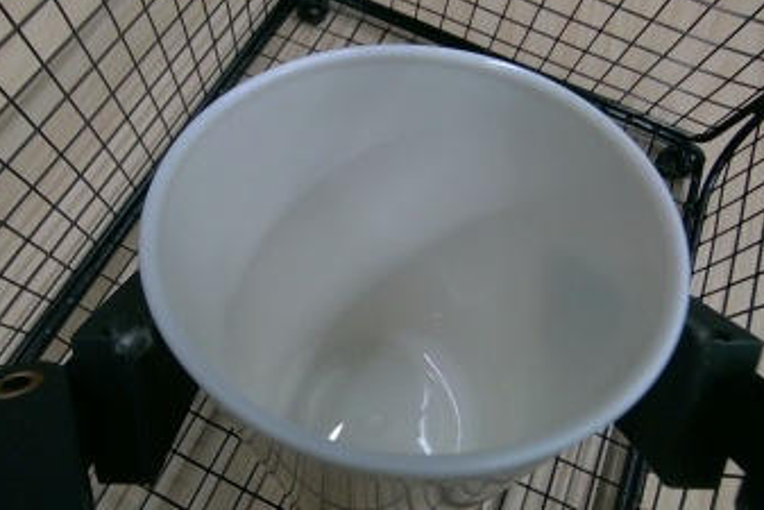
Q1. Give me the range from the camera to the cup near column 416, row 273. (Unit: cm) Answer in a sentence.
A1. The cup near column 416, row 273 appears at a camera distance of 10.9cm.

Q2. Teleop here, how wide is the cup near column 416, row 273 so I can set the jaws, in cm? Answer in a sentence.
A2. The real-world width of the cup near column 416, row 273 is close to 6.4cm.

